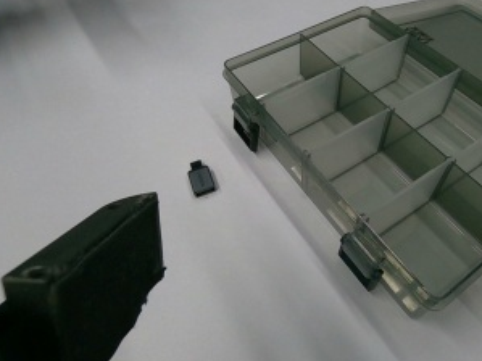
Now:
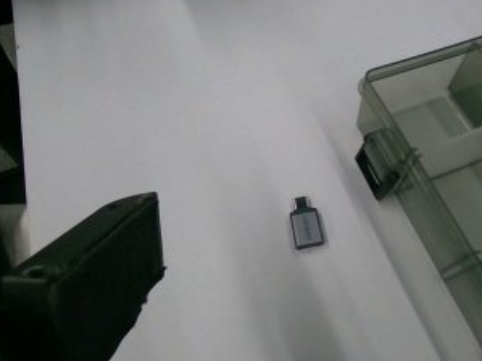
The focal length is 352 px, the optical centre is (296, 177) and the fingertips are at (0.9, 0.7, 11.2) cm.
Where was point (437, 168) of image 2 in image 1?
[295, 124]
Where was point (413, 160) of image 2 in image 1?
[261, 109]
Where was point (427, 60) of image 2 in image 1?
[270, 50]
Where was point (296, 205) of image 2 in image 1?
[191, 167]
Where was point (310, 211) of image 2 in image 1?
[202, 168]
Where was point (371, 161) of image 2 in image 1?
[240, 123]
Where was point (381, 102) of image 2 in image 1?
[240, 83]
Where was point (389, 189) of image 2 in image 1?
[257, 138]
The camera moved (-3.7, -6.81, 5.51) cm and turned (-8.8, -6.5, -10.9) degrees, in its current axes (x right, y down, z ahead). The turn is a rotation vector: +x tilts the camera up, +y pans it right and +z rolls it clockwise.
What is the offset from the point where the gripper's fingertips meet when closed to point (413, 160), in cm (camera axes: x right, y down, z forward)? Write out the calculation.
In image 1: (261, 109)
Lens distortion: small
With the camera's turn undone = (261, 109) rotated by (8.8, 6.5, 10.9) degrees = (320, 49)
Parallax in y = 49 - 160 = -111 px
Pixels from centre = 49 - 177 = -128 px
Depth = (focal length * move down - pixels from centre * move ahead) / parallax = (352 * (-6.81) - (-128) * 5.51) / (-111) = (-2397.12 - (-705.28)) / (-111) = -1691.84 / (-111) = 15.2 cm
Right of the camera = (x - centre x) * depth / focal length = (413 - 296) * 15.2 / 352 = 5.1 cm
Down from the camera = (y - centre y) * depth / focal length = (160 - 177) * 15.2 / 352 = -0.7 cm
From the fingertips = (right, down, depth) - fingertips = (5.1, -0.7, 15.2) - (0.9, 0.7, 11.2) = (4.2, -1.4, 4.0) cm
Between the fingers? no
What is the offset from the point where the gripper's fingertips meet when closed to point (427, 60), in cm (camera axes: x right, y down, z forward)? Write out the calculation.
In image 1: (270, 50)
Lens distortion: small
With the camera's turn undone = (270, 50) rotated by (8.8, 6.5, 10.9) degrees = (341, -14)
Parallax in x = 341 - 427 = -86 px
Pixels from centre = 341 - 296 = 45 px
Depth = (focal length * move right - pixels from centre * move ahead) / parallax = (352 * (-3.7) - 45 * 5.51) / (-86) = (-1302.4 - 247.95) / (-86) = -1550.35 / (-86) = 18.0 cm
Right of the camera = (x - centre x) * depth / focal length = (427 - 296) * 18.0 / 352 = 6.7 cm
Down from the camera = (y - centre y) * depth / focal length = (60 - 177) * 18.0 / 352 = -6.0 cm
From the fingertips = (right, down, depth) - fingertips = (6.7, -6.0, 18.0) - (0.9, 0.7, 11.2) = (5.8, -6.7, 6.8) cm
Between the fingers? no
